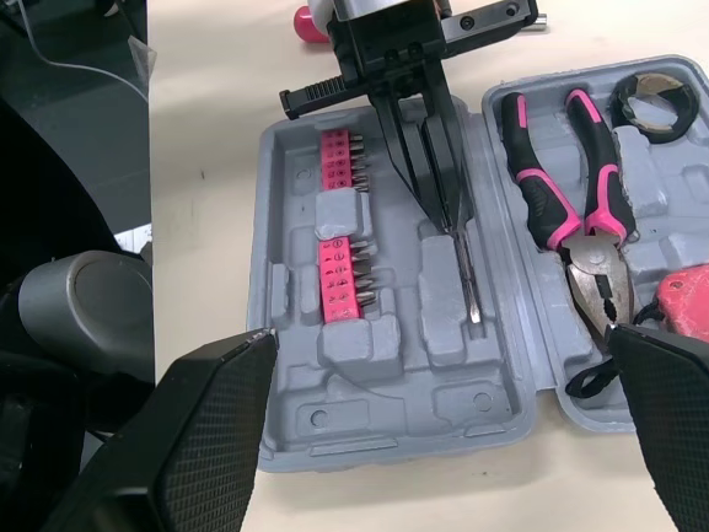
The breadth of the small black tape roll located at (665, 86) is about 0.04 m.
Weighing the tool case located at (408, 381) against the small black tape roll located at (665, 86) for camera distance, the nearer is the tool case.
